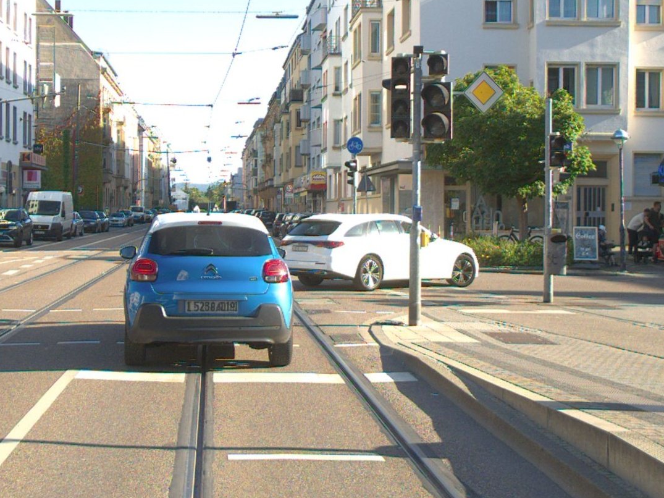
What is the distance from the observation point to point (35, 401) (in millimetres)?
7771

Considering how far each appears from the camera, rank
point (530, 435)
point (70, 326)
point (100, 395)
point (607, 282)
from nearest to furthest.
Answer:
point (530, 435) < point (100, 395) < point (70, 326) < point (607, 282)

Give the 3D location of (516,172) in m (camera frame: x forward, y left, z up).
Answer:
(30.09, -5.44, 2.17)

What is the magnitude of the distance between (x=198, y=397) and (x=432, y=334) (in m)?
4.71

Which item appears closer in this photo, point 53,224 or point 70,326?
point 70,326

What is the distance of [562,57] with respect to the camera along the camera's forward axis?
39347mm

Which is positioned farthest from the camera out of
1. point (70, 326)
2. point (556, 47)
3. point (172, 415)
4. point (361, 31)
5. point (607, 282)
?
point (361, 31)

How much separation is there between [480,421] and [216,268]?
300 centimetres

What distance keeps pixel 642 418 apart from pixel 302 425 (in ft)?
7.70

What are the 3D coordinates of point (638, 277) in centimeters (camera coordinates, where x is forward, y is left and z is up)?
(2687, -794, -70)

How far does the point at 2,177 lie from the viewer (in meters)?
49.2

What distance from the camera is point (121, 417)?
7367 millimetres

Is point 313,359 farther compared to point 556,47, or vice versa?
point 556,47

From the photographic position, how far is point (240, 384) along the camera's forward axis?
895 cm

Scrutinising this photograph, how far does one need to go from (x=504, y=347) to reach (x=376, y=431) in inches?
174

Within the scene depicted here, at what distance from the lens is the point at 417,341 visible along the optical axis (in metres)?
12.0

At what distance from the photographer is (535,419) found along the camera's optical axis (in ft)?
23.2

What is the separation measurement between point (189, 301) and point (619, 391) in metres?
3.70

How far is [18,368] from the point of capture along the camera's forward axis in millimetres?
9585

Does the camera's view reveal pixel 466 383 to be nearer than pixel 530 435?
No

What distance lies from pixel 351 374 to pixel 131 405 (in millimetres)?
2764

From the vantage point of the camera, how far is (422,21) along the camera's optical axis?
3946 centimetres

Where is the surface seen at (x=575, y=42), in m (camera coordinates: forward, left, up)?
(39.37, -9.43, 7.62)
